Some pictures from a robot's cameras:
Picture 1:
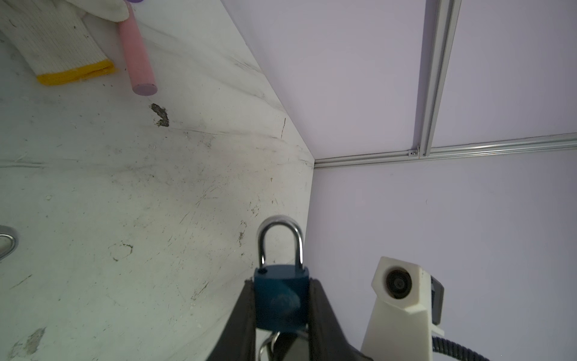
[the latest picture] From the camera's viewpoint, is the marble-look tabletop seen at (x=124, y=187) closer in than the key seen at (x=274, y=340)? nope
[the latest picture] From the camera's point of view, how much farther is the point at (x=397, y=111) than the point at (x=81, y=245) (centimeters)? 38.3 centimeters
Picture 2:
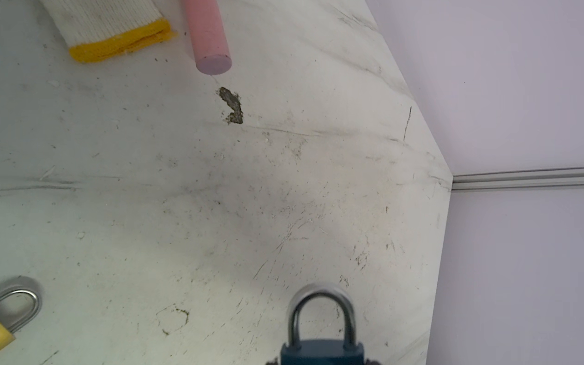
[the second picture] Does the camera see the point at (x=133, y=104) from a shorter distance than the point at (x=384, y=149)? yep
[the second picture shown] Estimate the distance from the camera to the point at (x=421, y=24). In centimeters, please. 47.6 centimeters
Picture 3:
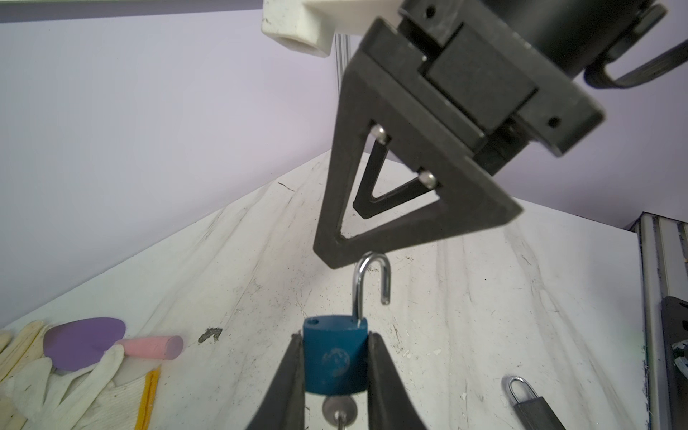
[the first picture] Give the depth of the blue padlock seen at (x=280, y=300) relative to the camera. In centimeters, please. 8.1 centimeters
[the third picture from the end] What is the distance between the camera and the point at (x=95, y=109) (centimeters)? 22.2 centimeters
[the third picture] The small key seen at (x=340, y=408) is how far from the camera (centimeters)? 8.6 centimeters
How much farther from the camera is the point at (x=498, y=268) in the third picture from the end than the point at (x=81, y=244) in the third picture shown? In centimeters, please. 8.9 centimeters
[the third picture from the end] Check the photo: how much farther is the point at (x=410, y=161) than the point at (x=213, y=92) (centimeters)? 35.7 centimeters
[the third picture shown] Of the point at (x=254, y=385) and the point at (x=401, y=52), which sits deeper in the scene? the point at (x=254, y=385)
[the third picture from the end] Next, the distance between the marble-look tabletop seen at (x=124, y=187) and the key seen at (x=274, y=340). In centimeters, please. 26.3 centimeters
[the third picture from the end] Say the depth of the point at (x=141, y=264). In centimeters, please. 25.6 centimeters
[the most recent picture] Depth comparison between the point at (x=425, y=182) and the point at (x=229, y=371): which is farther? the point at (x=229, y=371)
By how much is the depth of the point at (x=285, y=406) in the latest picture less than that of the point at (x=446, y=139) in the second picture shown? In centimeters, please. 60.7 centimeters
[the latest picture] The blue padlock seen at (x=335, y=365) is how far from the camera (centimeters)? 8.5 centimeters
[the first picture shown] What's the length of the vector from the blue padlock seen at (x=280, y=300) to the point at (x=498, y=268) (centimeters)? 73.5 centimeters
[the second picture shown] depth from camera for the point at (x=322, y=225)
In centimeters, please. 36.8 centimeters
